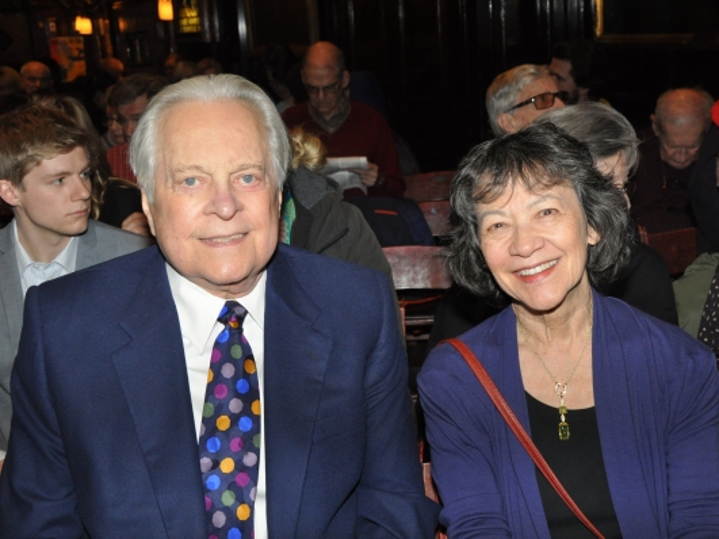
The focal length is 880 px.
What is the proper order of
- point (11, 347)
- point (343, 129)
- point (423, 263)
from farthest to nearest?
point (343, 129)
point (423, 263)
point (11, 347)

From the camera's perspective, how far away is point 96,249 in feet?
9.44

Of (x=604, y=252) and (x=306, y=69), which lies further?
(x=306, y=69)

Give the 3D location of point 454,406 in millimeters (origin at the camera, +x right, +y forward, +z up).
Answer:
(214, 1993, -311)

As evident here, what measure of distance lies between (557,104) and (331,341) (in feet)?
8.01

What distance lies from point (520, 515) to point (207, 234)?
922mm

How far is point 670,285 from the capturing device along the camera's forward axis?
2.73 metres

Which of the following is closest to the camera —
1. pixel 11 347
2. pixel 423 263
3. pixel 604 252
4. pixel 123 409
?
pixel 123 409

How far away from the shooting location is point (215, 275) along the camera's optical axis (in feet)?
5.86

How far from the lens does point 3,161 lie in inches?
113

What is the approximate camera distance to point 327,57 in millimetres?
5816

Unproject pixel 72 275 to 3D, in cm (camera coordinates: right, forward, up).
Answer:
(-62, 191, -1)

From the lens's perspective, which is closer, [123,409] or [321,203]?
[123,409]

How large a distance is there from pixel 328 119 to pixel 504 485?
162 inches

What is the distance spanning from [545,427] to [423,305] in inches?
104

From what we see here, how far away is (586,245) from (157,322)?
1011 mm

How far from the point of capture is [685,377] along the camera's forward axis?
76.9 inches

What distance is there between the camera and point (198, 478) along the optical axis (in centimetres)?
179

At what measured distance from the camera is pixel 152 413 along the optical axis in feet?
5.90

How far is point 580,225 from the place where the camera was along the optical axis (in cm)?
204

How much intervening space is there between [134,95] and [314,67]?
3.84 ft

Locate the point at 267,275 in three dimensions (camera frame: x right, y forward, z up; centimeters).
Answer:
(-21, 199, -1)

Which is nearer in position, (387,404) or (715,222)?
(387,404)
